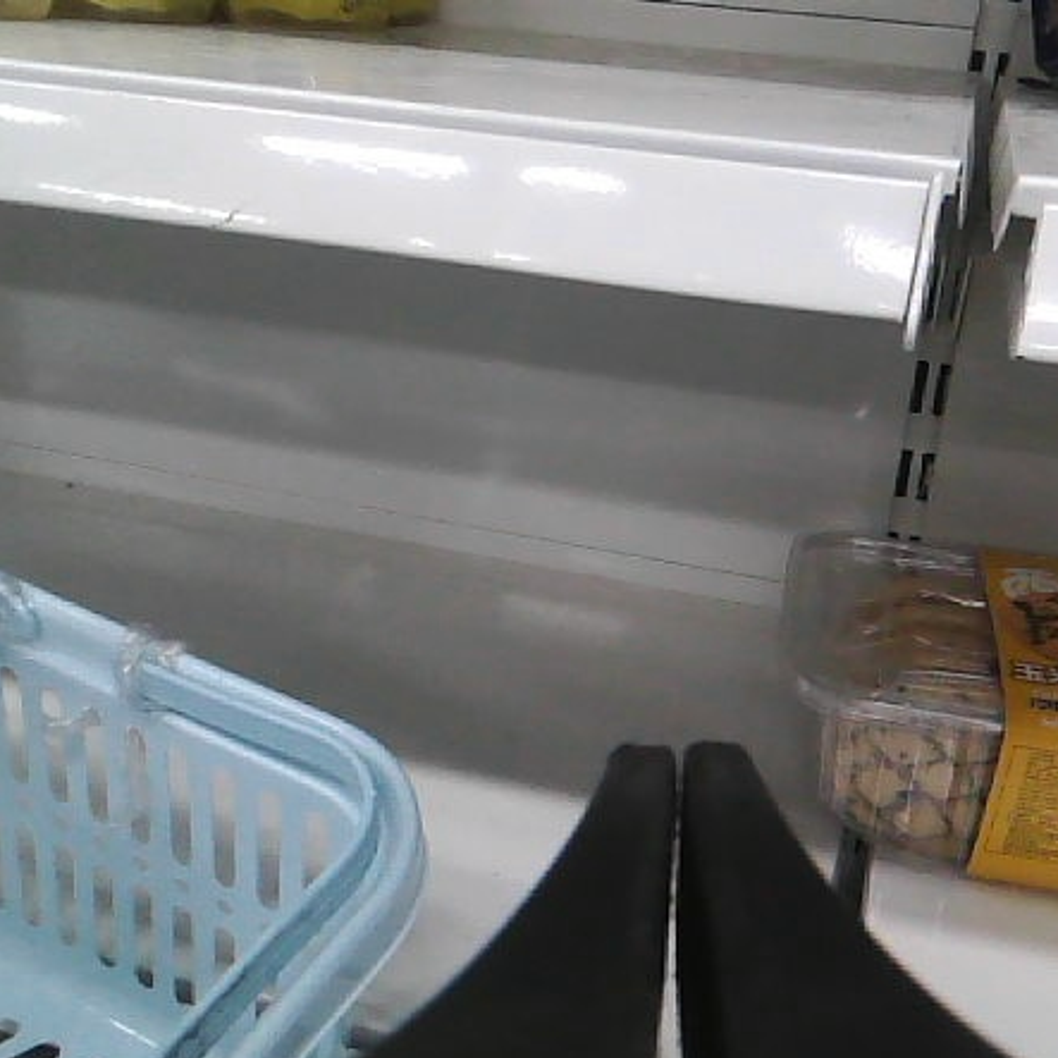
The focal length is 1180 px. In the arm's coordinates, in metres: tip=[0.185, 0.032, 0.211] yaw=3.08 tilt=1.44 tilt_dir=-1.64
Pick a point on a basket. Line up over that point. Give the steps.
Basket: pixel (170, 860)
Where the gripper would land: below the picture
Offset right in the picture ≈ -0.151 m
Offset up in the picture ≈ 0.203 m
Picture right, in the arm's axes = (cos(yaw), sin(yaw)) = (cos(3.08), sin(3.08)) = (-0.998, 0.062)
Picture up, in the arm's axes = (-sin(yaw), cos(yaw)) = (-0.062, -0.998)
Move = offset right * picture right + offset up * picture up = -0.151 * (-0.998, 0.062) + 0.203 * (-0.062, -0.998) = (0.138, -0.212) m
New position = tip + move = (0.185, 0.032) + (0.138, -0.212) = (0.323, -0.180) m
Length of the move = sqrt(0.138^2 + (-0.212)^2) = 0.253 m
Lined up before moving (within 0.02 m)? 0.253 >= 0.02, so no
